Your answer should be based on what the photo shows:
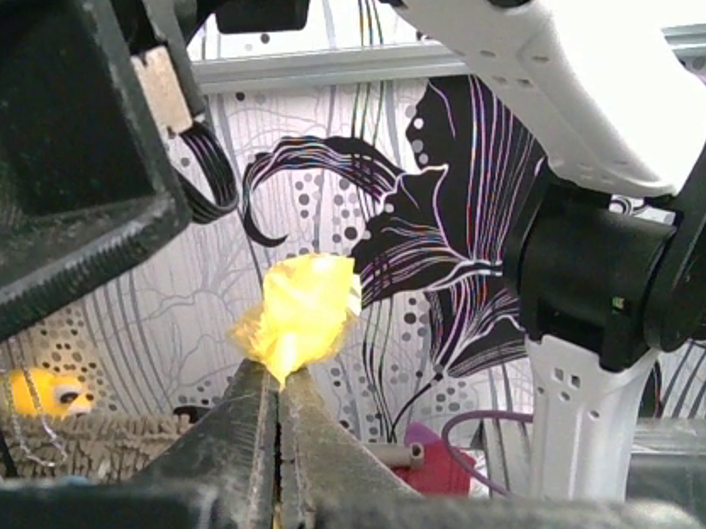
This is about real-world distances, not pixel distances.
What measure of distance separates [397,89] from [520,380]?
38.7cm

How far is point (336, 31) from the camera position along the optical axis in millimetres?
661

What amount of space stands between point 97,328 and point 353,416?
0.365m

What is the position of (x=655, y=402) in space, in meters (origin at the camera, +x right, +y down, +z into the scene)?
(0.369, 0.170, 0.836)

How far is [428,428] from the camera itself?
87.6 centimetres

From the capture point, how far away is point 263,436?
9.5 centimetres

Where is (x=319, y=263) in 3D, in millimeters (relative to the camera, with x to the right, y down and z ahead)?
(-7, 0, 132)

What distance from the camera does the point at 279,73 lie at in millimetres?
679

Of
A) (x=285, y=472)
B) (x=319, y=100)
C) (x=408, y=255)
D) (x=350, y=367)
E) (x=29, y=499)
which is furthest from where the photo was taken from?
(x=350, y=367)

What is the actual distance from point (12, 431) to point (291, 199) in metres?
0.424

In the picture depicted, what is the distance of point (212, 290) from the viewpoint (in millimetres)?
815

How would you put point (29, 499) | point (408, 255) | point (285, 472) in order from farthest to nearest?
point (408, 255), point (285, 472), point (29, 499)

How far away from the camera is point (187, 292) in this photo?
2.691ft

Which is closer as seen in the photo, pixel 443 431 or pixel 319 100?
pixel 319 100

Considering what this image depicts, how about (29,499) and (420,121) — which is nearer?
(29,499)

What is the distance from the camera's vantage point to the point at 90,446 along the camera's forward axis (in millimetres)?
782

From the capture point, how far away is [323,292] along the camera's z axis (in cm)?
13.0

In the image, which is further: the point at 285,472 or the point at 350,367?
the point at 350,367

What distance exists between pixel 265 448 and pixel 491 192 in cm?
66.1

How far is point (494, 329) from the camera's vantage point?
2.629 feet

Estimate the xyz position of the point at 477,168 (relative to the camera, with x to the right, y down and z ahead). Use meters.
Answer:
(0.129, -0.100, 0.715)

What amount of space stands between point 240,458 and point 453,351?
2.466 ft

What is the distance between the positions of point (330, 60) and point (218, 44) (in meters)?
0.117
